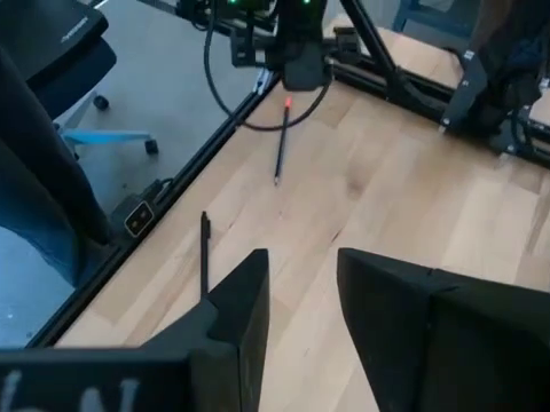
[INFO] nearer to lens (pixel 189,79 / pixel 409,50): pixel 409,50
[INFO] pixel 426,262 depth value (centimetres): 52.1
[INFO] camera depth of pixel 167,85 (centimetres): 183.4
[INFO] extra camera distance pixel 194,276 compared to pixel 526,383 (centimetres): 46.6
